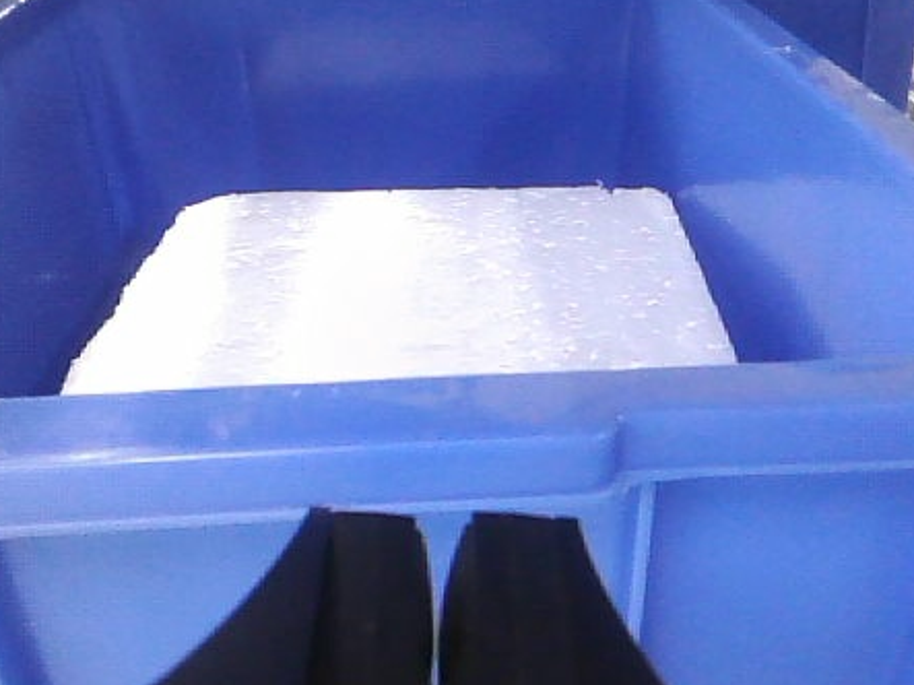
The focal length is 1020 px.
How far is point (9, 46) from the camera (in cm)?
48.8
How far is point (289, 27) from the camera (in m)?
0.603
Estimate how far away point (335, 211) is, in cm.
49.8
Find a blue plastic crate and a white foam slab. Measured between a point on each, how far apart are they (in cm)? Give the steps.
Blue plastic crate: at (820, 518), depth ≈ 20.9 cm
White foam slab: at (283, 285), depth ≈ 43.1 cm
Gap in the image plane ≈ 15.2 cm
Depth gap = 43.1 - 20.9 = 22.2 cm
Straight-line distance = √(gap in the image plane² + depth gap²) = √(15.2² + 22.2²) = 26.9 cm
